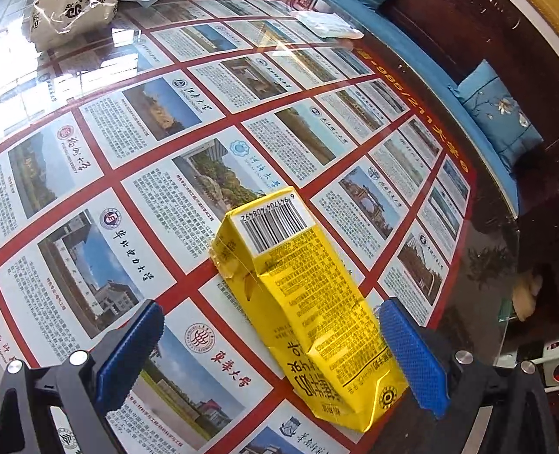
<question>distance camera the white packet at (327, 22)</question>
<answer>13.9in</answer>
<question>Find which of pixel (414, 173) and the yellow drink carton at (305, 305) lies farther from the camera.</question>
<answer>pixel (414, 173)</answer>
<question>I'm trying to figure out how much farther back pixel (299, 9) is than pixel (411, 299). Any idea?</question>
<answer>7.1in</answer>
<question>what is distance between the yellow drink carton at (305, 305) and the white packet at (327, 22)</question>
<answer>18.0in</answer>
